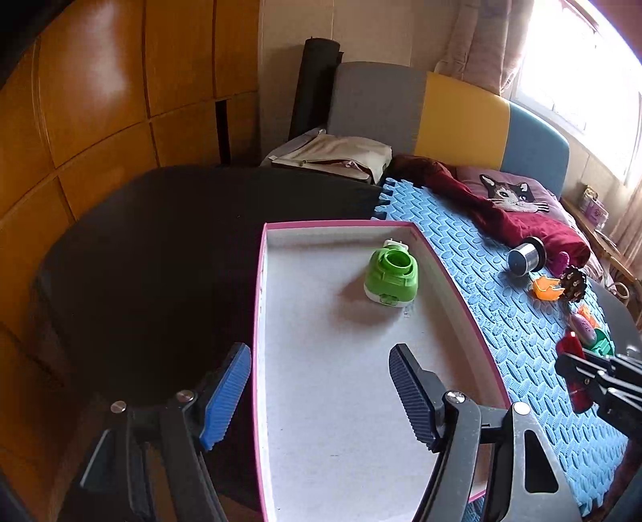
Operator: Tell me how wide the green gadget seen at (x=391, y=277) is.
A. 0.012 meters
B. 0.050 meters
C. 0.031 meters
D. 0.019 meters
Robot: B
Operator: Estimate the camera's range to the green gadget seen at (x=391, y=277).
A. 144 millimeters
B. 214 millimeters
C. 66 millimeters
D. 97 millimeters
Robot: B
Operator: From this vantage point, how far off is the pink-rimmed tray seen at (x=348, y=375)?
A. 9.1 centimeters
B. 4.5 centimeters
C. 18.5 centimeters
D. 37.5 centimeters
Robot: C
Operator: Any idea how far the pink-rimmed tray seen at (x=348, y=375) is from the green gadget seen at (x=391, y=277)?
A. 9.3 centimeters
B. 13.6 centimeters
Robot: A
